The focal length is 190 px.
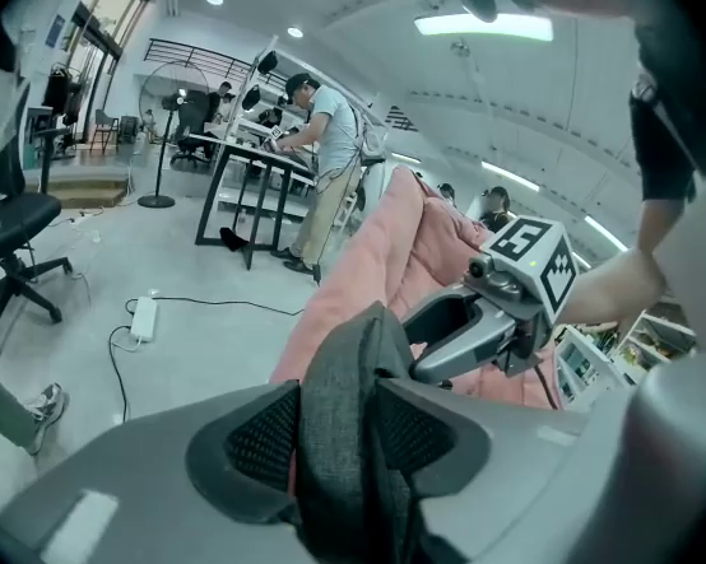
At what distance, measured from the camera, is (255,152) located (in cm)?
83.5

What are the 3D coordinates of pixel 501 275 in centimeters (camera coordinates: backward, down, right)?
(-15.5, -0.7, 13.9)

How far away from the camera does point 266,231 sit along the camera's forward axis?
1.868 m

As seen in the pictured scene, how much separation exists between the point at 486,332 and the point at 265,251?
1678 mm

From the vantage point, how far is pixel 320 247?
1370mm

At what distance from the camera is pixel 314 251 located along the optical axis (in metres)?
1.392

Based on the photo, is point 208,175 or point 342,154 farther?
point 208,175

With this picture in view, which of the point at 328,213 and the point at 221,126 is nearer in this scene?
the point at 328,213

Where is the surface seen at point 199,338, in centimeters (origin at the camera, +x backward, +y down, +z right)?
(-66.5, 24.1, -66.1)

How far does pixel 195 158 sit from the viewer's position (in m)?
2.136

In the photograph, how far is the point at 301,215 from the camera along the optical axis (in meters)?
2.521

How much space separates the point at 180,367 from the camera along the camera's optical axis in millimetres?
527

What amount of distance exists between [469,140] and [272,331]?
4877 millimetres

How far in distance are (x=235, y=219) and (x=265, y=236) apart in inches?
13.21

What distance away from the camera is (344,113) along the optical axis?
953 mm

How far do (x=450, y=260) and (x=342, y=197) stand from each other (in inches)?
35.64

